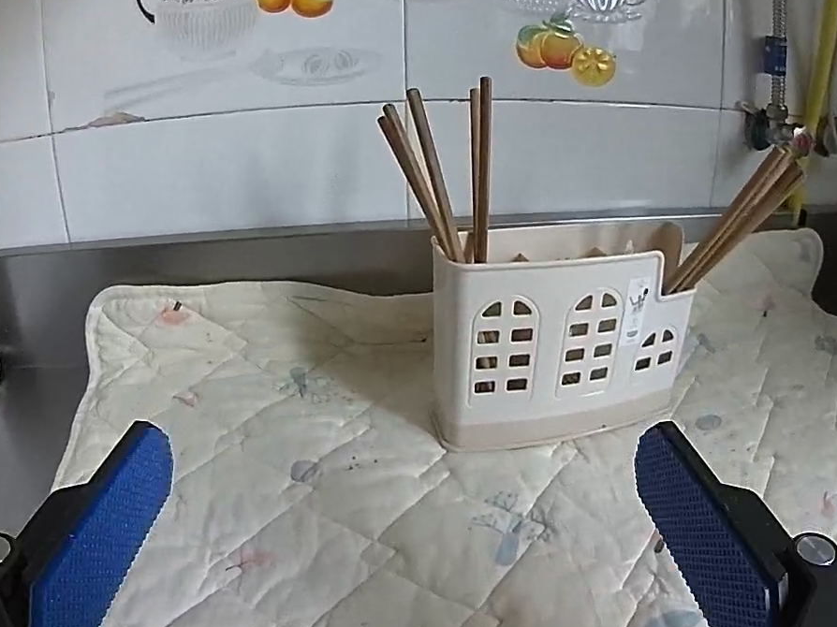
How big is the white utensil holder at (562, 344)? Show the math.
Actual size ≈ 15.7 cm
Edges: (557, 226), (568, 438)
Size in pixels = √((568 - 557)² + (438 - 226)²) = 212 px
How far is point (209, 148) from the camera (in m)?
0.48
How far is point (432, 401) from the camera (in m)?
0.45
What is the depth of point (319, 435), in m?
0.41
